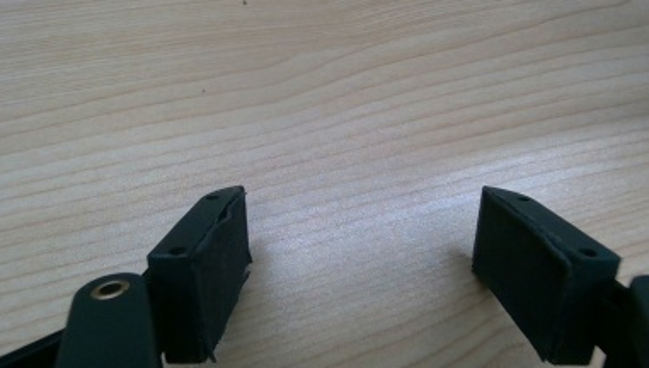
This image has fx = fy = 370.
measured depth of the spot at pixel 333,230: 11.1 centimeters
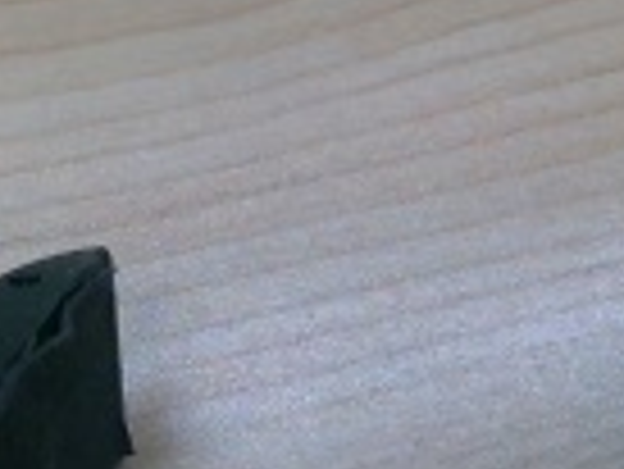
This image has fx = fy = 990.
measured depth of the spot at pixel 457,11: 13.7 centimeters
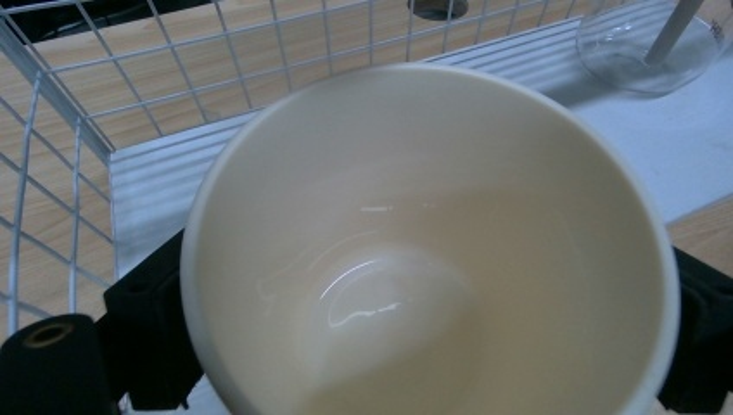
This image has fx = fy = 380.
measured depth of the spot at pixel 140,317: 6.4 centimeters
